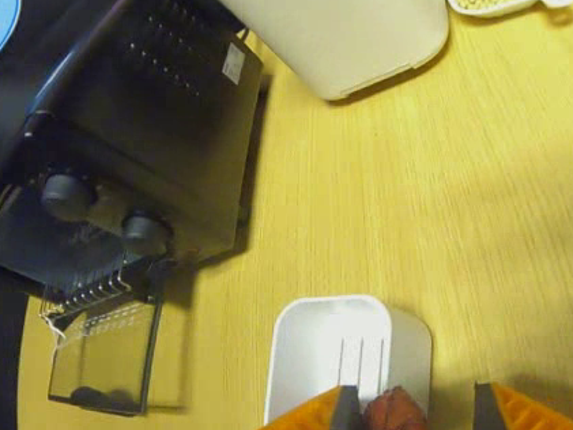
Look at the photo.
**what is distance of the toaster oven @ (x=129, y=139) to the camera
Report lengths in m. Leave out the unit.**
0.287

**Give the range difference of the spot at pixel (x=227, y=251) relative to the spot at pixel (x=128, y=83). Report lengths in m. Leave out the unit.**
0.072

**Of the tray @ (x=339, y=353) and the spot at pixel (x=451, y=52), which sits deeper in the scene?**
spot at pixel (x=451, y=52)

**Depth estimate for the spot at pixel (x=116, y=90), please. Report lengths in m. Leave out the unit.**
0.289

**What depth would a depth sensor at the camera report for the spot at pixel (x=138, y=246) (m)? Leave out the unit.**
0.317

**Looking at this photo, what's the depth of the spot at pixel (x=396, y=117) (m)? Leave out the unit.**
0.306

